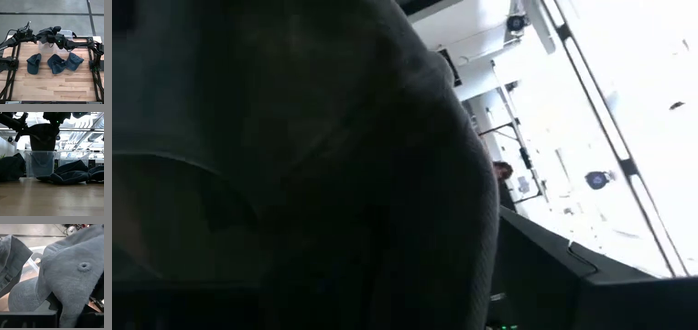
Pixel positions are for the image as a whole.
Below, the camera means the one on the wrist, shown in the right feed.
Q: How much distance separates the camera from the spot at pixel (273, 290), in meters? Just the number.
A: 0.037
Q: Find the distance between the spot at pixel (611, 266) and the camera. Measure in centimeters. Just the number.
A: 6.2
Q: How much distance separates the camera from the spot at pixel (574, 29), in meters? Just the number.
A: 2.769
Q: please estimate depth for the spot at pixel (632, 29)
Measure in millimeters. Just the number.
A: 2477
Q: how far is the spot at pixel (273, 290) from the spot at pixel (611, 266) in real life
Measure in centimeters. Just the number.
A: 6.4
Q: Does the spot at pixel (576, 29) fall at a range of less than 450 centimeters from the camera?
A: Yes
